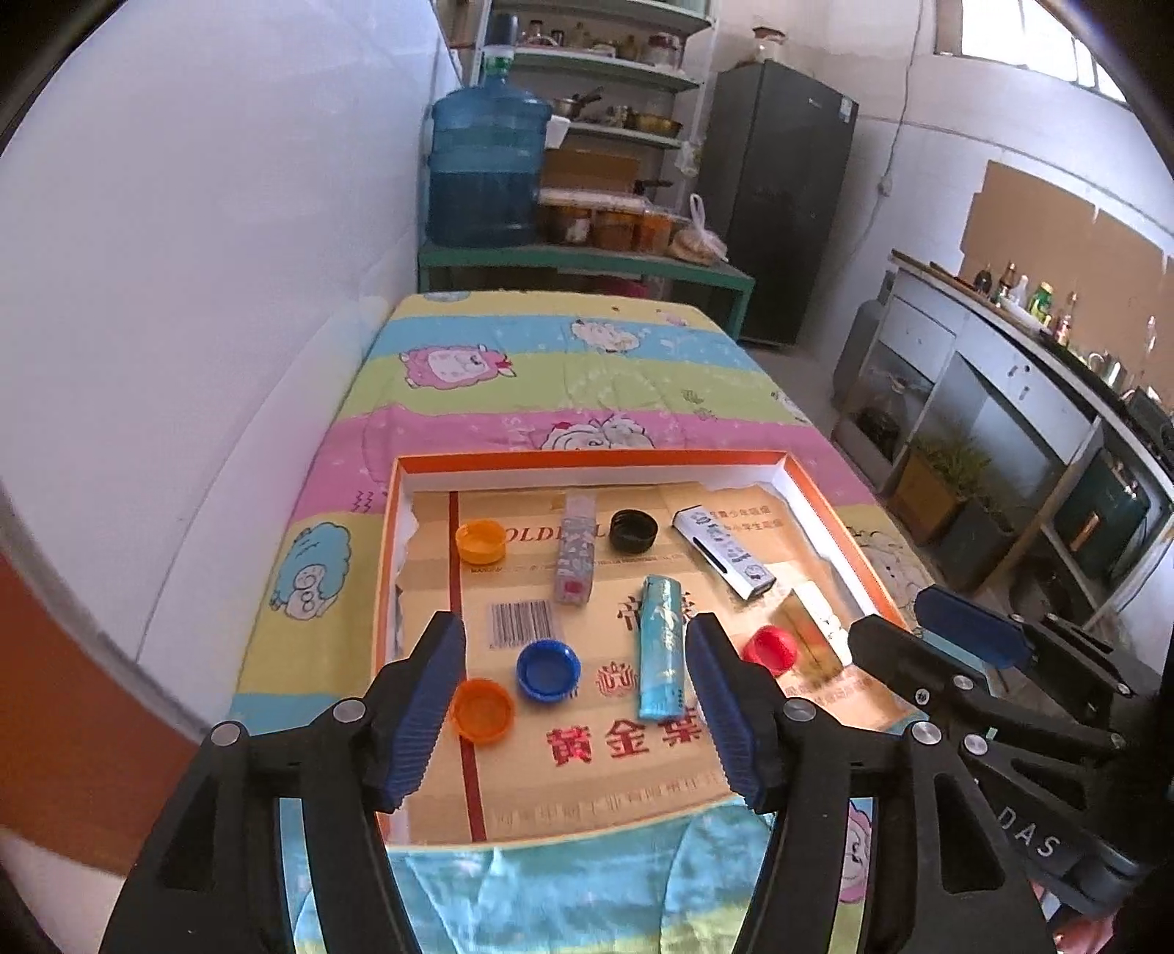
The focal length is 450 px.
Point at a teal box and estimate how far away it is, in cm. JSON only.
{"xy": [661, 646], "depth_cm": 22.1}
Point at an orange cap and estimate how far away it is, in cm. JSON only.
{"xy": [481, 710], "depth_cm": 19.1}
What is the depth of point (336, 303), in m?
0.361
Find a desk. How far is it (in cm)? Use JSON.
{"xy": [558, 368], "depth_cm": 47.0}
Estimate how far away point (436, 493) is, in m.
0.302
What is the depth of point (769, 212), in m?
1.625
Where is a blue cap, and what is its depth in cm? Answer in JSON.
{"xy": [547, 668], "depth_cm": 20.9}
